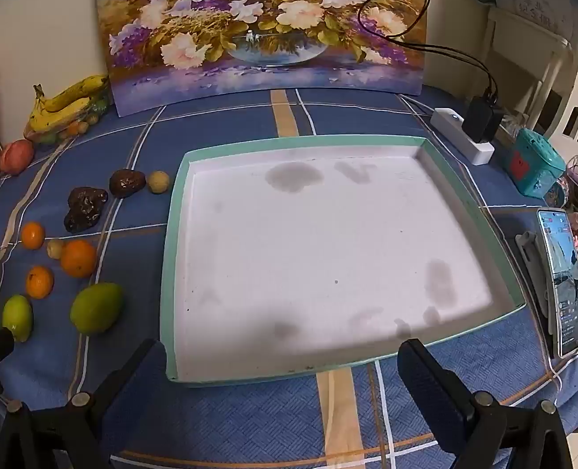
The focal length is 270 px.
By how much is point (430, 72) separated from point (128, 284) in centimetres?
69.6

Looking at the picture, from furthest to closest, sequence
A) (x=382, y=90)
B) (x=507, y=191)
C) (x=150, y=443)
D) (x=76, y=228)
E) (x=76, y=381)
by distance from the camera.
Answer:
(x=382, y=90), (x=507, y=191), (x=76, y=228), (x=76, y=381), (x=150, y=443)

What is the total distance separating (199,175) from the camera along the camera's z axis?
0.29 metres

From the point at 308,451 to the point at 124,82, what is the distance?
22.66 inches

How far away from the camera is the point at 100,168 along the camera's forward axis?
1.020ft

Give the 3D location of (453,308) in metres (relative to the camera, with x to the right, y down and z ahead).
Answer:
(0.141, 0.059, 0.195)

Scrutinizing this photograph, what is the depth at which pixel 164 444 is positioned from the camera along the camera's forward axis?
131mm

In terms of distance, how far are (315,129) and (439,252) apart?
0.701 ft

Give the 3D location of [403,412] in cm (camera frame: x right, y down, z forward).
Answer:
(8.2, 12.2, 14.8)

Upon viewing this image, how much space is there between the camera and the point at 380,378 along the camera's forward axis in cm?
16.5

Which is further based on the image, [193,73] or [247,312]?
[193,73]

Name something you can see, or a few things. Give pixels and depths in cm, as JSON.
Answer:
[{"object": "empty tray", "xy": [176, 269], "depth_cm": 20.5}]

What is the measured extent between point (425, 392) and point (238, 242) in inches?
7.47

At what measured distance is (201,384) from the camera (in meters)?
0.15

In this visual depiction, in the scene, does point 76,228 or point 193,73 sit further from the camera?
point 193,73

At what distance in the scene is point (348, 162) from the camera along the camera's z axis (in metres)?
0.30

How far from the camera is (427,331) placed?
0.18m

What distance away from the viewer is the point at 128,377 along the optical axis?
66 mm
